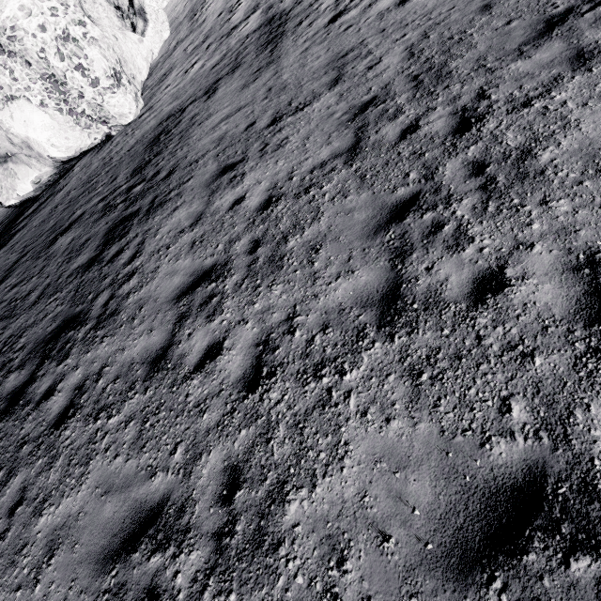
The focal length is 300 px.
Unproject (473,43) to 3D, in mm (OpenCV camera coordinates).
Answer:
(4076, -6043, 7070)

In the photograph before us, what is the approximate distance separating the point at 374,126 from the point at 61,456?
29.1 ft

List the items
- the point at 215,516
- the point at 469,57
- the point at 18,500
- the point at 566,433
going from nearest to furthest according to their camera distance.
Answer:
the point at 566,433, the point at 215,516, the point at 18,500, the point at 469,57

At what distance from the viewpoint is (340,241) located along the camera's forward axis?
17.0 feet

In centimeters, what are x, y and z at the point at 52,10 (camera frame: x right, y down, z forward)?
(-1146, -1336, 1386)

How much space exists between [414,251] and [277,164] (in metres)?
4.78

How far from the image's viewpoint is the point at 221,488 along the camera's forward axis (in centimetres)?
364

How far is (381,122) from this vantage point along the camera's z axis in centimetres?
677

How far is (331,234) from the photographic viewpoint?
5.37 meters

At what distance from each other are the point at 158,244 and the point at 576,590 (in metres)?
8.87

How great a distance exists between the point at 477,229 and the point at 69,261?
38.6 feet

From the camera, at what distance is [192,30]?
2258 cm

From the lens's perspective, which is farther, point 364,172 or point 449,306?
point 364,172

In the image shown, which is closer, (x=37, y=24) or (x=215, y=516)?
(x=215, y=516)

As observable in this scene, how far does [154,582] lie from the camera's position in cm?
336

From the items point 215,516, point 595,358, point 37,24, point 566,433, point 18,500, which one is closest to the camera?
point 566,433

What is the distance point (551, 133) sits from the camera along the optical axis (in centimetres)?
462

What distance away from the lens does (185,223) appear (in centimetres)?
796

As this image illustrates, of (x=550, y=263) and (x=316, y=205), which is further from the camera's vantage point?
(x=316, y=205)

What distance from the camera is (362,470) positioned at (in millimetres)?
3141

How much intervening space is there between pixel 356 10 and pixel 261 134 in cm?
763

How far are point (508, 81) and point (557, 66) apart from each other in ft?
2.41

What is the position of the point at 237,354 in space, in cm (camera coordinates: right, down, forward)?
(-99, 85, 471)
